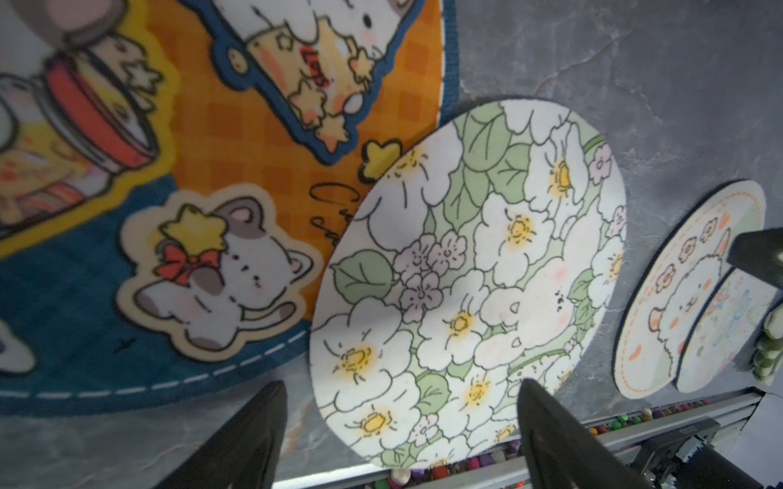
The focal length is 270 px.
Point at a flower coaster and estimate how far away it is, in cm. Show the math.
Position in the image: (471, 272)
Edges: (361, 455), (575, 113)
Span in pixels = √((575 − 361)² + (455 − 113)²) = 403 px
True span ≈ 17.5 cm
Depth = focal length × true span / span in pixels = 270 × 17.5 / 403 = 11.7 cm
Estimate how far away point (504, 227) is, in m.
0.121
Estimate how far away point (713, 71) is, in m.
0.144
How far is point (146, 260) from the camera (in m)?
0.075
